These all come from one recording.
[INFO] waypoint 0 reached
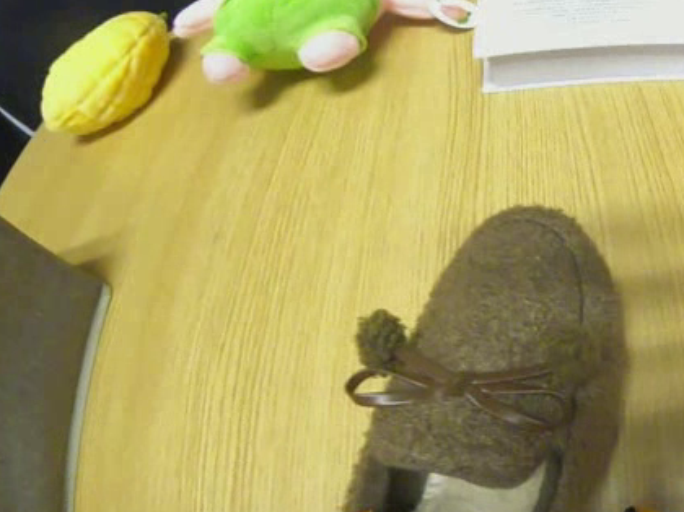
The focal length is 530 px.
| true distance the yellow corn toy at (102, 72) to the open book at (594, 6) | 18.6 inches |
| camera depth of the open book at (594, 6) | 12.4 inches |
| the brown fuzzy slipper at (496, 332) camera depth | 6.3 inches |
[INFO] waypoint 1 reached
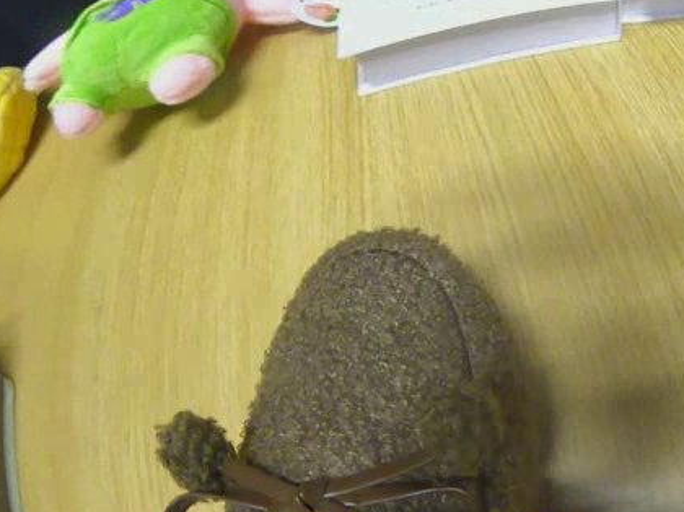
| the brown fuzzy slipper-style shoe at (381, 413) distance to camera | 4.9 inches |
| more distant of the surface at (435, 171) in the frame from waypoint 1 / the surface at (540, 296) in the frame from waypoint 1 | The surface at (435, 171) in the frame from waypoint 1 |
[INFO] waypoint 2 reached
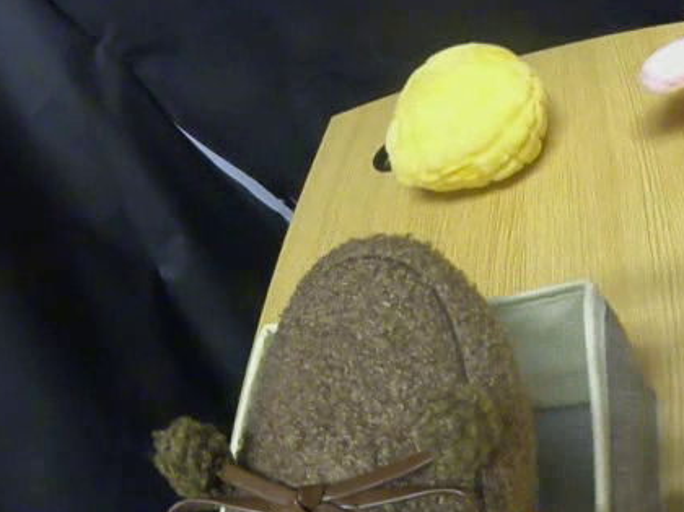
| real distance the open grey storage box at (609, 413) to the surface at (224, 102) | 34.9 inches |
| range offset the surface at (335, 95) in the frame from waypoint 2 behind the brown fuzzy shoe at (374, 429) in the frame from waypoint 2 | 28.6 inches |
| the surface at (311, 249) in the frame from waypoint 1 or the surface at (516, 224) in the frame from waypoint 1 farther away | The surface at (311, 249) in the frame from waypoint 1 |
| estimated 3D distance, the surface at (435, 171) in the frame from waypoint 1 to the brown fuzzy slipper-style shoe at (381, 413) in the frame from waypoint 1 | 6.7 inches |
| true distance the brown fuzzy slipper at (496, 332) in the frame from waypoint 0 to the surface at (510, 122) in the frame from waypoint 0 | 8.4 inches |
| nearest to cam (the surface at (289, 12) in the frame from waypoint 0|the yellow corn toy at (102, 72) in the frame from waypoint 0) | The surface at (289, 12) in the frame from waypoint 0 |
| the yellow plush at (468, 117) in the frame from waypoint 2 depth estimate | 17.0 inches |
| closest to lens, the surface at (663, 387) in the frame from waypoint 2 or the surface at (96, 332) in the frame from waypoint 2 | The surface at (663, 387) in the frame from waypoint 2 |
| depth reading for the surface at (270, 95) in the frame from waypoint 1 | 13.9 inches |
